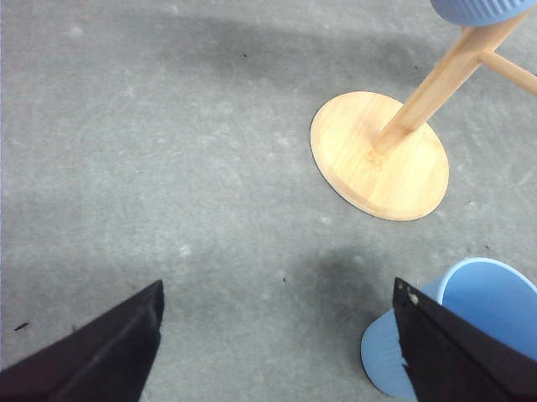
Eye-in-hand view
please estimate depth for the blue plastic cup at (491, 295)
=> 247 mm.
